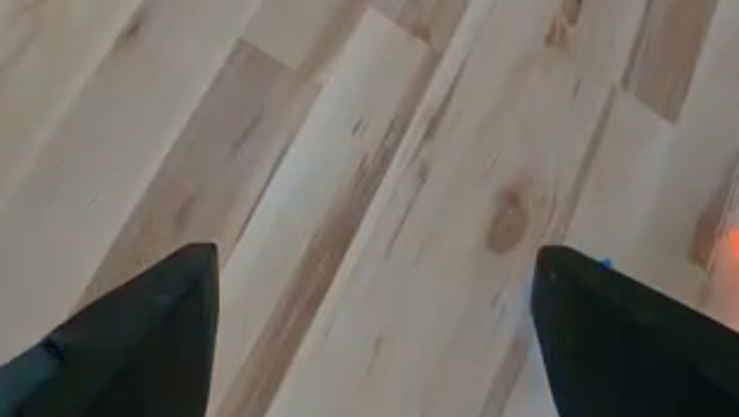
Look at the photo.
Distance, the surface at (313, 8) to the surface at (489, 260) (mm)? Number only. 142
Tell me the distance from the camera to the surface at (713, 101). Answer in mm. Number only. 429
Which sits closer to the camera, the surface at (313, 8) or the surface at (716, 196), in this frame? surface at (313, 8)
